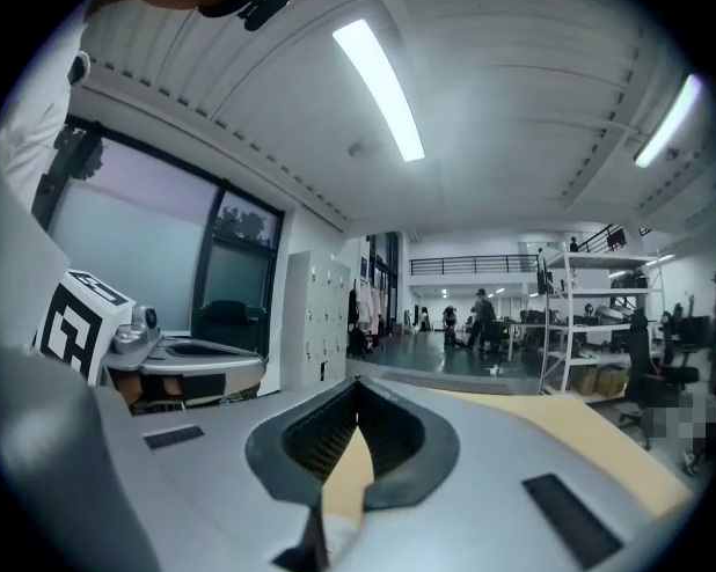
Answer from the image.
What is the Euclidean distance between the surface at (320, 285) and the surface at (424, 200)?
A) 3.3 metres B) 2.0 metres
B) 2.0 metres
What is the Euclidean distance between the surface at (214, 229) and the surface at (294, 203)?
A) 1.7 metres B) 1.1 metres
B) 1.1 metres
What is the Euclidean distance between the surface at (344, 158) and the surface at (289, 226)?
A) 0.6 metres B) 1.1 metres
B) 1.1 metres
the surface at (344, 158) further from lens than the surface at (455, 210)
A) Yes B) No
B) No
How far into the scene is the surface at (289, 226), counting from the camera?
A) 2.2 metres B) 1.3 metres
A) 2.2 metres
